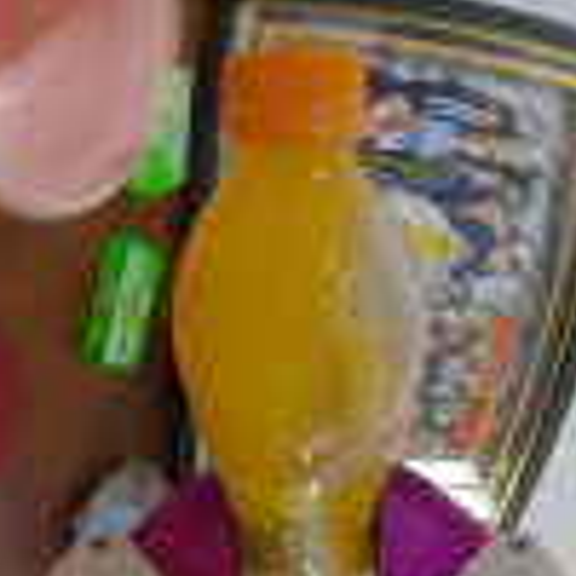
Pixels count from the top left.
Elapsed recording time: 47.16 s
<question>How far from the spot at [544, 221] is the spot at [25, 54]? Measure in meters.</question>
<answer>0.380</answer>
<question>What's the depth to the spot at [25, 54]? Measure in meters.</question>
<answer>0.164</answer>
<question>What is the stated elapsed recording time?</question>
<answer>47.16 s</answer>
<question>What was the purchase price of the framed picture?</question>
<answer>It cannot be determined from the photo.</answer>
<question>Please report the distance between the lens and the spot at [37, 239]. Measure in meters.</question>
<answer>0.245</answer>
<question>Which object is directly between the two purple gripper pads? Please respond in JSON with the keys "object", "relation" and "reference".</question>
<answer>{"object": "bottle of orange liquid", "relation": "between", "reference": "purple gripper pads"}</answer>
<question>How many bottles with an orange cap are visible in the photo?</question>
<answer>One bottle</answer>
